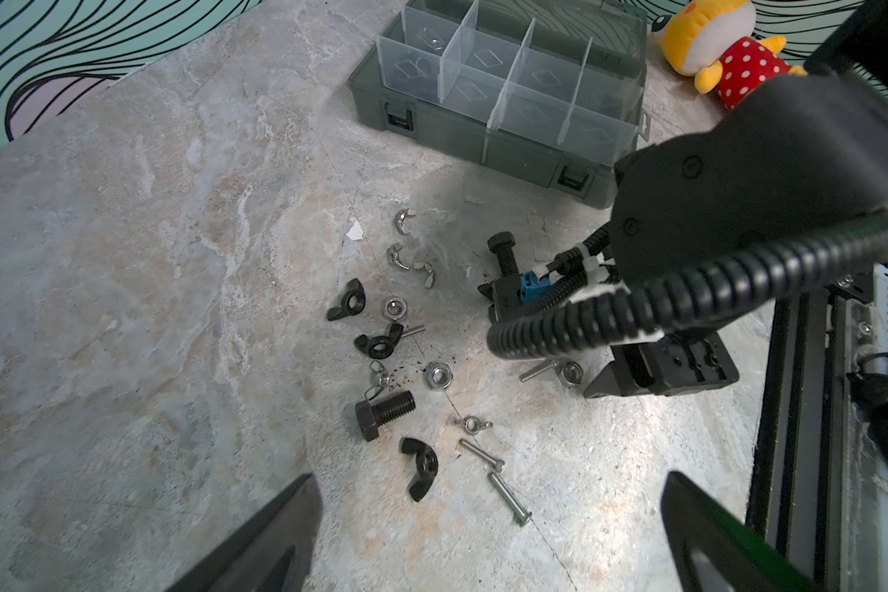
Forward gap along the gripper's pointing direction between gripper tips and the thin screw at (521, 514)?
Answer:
I'd say 9.2 cm.
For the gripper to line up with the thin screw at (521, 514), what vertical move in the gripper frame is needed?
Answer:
16.2 cm down.
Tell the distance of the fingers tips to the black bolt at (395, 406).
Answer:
Roughly 18.5 cm.
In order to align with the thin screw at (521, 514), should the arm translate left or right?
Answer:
Should be right.
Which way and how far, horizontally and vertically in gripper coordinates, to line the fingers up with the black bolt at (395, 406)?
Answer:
You'd move 7.2 cm left and 10.7 cm down.
